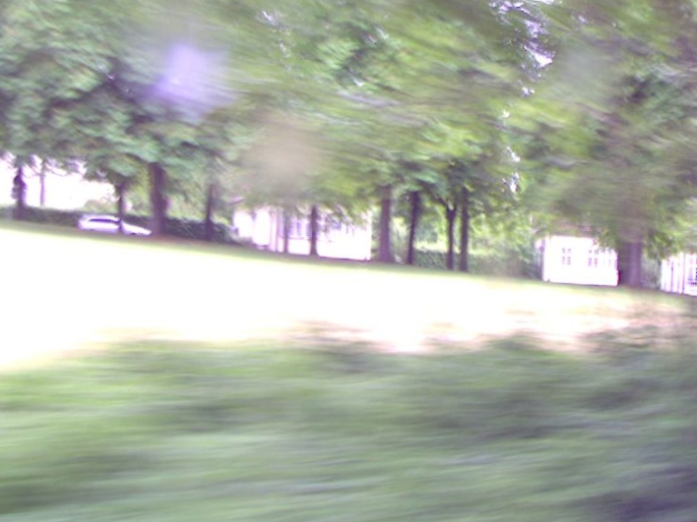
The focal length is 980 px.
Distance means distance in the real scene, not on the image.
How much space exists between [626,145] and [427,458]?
6.04m

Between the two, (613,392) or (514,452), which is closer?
(514,452)

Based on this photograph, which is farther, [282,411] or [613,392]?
[613,392]

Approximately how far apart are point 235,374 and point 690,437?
2.94m

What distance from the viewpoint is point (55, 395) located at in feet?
17.8

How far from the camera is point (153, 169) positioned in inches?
1549

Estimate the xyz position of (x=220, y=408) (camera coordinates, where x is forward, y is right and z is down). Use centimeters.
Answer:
(560, -73, 82)

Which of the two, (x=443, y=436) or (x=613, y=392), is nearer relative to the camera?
(x=443, y=436)

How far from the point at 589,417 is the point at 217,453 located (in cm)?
343

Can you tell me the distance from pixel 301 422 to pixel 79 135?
1221 inches

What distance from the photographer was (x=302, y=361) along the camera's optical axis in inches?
272

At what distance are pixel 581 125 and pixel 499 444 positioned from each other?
6214 millimetres

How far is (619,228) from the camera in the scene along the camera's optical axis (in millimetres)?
12707

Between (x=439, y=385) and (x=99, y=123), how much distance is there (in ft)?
98.0

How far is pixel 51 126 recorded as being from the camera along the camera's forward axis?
35.2 meters

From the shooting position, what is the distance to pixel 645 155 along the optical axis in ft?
33.9

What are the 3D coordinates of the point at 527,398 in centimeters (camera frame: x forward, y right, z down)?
(656, 123, 90)

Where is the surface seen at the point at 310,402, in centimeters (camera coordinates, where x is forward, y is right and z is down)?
(611, -23, 86)

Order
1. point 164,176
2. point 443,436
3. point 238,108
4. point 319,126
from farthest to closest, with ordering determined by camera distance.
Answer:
1. point 164,176
2. point 238,108
3. point 319,126
4. point 443,436

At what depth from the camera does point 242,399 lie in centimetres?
596

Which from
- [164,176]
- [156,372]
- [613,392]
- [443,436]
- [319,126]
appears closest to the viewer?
[156,372]

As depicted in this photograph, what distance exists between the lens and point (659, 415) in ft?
23.2

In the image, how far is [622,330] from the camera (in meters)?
9.26
